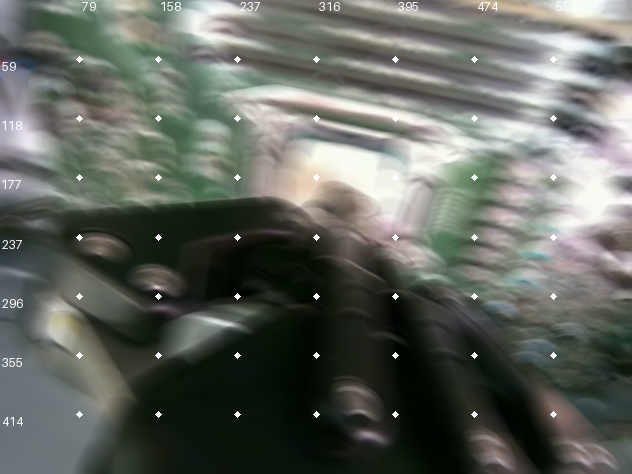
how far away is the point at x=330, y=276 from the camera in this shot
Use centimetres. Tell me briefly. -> Around 9.3 centimetres.
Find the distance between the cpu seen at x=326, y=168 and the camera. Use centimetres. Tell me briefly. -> Its depth is about 16.6 centimetres.
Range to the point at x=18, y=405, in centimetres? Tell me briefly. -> That's 16.6 centimetres.
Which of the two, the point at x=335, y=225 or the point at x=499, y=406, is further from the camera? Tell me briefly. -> The point at x=335, y=225 is the farther one.
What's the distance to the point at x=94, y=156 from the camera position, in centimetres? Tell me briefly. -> Roughly 19.1 centimetres.
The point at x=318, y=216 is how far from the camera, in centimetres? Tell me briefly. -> It's about 13.2 centimetres away.
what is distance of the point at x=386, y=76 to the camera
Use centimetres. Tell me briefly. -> The point at x=386, y=76 sits about 15.1 centimetres away.
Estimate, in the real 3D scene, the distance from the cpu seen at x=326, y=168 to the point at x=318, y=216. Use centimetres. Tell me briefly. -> Best guess: 4.1 centimetres.
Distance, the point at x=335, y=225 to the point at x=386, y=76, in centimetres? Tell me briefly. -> Approximately 6.9 centimetres.
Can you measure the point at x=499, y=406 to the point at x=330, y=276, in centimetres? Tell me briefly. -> ~5.3 centimetres
